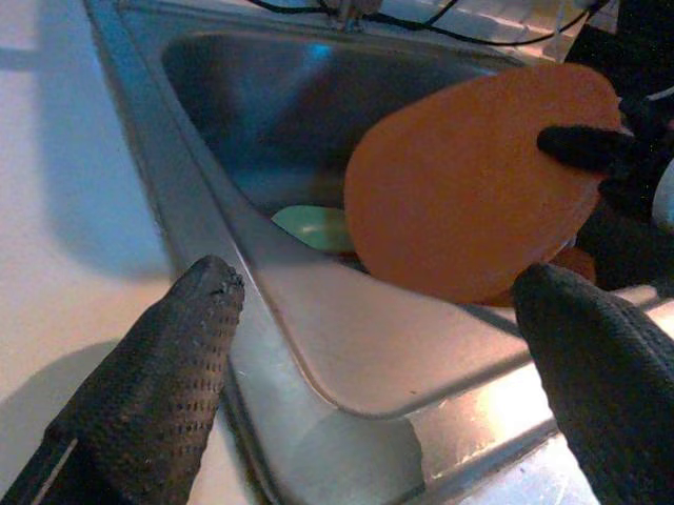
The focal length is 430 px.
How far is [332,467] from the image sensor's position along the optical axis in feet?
0.324

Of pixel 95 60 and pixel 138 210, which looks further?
pixel 95 60

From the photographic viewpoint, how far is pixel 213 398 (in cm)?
7.8

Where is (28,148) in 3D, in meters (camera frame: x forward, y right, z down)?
(0.176, -0.129, -0.044)

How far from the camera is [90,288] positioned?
131 millimetres

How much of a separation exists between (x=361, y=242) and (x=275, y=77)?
0.213m

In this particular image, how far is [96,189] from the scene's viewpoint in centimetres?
16.6

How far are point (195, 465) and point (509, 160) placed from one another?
267mm

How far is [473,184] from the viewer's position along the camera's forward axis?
0.285 m

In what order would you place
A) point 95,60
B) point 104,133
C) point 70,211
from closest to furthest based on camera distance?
1. point 70,211
2. point 104,133
3. point 95,60

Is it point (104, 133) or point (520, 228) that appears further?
point (520, 228)

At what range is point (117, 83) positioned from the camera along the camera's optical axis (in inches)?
9.11

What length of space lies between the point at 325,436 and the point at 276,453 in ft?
0.042

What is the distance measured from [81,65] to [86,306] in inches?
7.24

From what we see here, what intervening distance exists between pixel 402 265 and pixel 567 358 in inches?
7.93

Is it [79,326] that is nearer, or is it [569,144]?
[79,326]

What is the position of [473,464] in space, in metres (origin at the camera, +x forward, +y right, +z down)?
(0.110, 0.034, 0.054)

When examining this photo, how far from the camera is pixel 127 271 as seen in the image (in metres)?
0.139

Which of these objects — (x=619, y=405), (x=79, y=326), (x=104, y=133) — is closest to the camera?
(x=619, y=405)

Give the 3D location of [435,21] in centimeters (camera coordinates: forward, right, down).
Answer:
(55.2, 12.3, -30.2)

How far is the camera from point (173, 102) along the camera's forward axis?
0.756 feet

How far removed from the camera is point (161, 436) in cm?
6.2

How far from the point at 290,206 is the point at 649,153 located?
30.8cm
